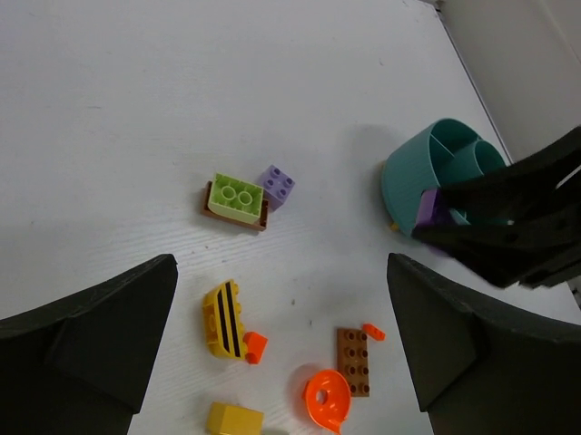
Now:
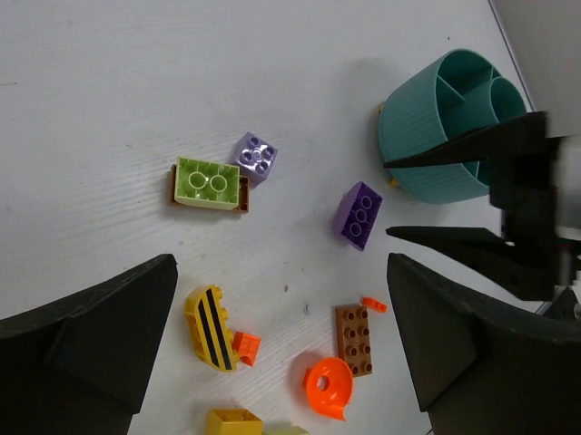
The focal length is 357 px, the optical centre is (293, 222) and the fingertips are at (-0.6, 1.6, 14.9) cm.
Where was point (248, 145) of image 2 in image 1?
[272, 174]
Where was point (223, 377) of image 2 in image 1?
[229, 374]
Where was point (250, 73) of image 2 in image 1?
[277, 124]
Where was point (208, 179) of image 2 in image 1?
[237, 194]
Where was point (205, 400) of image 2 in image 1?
[209, 394]
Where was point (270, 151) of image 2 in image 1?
[288, 182]
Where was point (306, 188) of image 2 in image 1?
[316, 220]
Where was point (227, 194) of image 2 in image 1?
[251, 207]
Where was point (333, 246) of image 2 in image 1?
[338, 273]
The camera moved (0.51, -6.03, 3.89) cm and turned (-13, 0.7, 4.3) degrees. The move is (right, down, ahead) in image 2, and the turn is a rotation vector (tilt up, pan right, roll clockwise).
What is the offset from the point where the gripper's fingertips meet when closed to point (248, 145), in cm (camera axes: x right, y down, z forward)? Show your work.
In image 1: (272, 174)
Lens distortion: small
With the camera's turn undone = (272, 174) rotated by (13, -0.7, -4.3) degrees = (259, 89)
Shift in y = 89 - 145 = -56 px
Pixels from centre = 89 - 222 = -133 px
Depth = (focal length * move down - pixels from centre * move ahead) / shift = (357 * (-6.03) - (-133) * 3.89) / (-56) = (-2152.71 - (-517.37)) / (-56) = -1635.34 / (-56) = 29.2 cm
Right of the camera = (x - centre x) * depth / focal length = (248 - 293) * 29.2 / 357 = -3.7 cm
Down from the camera = (y - centre y) * depth / focal length = (145 - 222) * 29.2 / 357 = -6.3 cm
Offset = (right, down, depth) - fingertips = (-3.7, -6.3, 29.2) - (-0.6, 1.6, 14.9) = (-3.1, -7.9, 14.3) cm
If I closed now, would that point be between the fingertips? no
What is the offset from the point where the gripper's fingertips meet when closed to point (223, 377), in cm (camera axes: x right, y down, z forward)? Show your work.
In image 1: (229, 374)
Lens distortion: small
With the camera's turn undone = (229, 374) rotated by (13, -0.7, -4.3) degrees = (237, 290)
Shift in y = 290 - 377 = -87 px
Pixels from centre = 290 - 222 = 68 px
Depth = (focal length * move down - pixels from centre * move ahead) / shift = (357 * (-6.03) - 68 * 3.89) / (-87) = (-2152.71 - 264.52) / (-87) = -2417.23 / (-87) = 27.8 cm
Right of the camera = (x - centre x) * depth / focal length = (223 - 293) * 27.8 / 357 = -5.5 cm
Down from the camera = (y - centre y) * depth / focal length = (377 - 222) * 27.8 / 357 = 12.1 cm
Offset = (right, down, depth) - fingertips = (-5.5, 12.1, 27.8) - (-0.6, 1.6, 14.9) = (-4.9, 10.5, 12.9) cm
If I closed now, would that point be between the fingertips? no
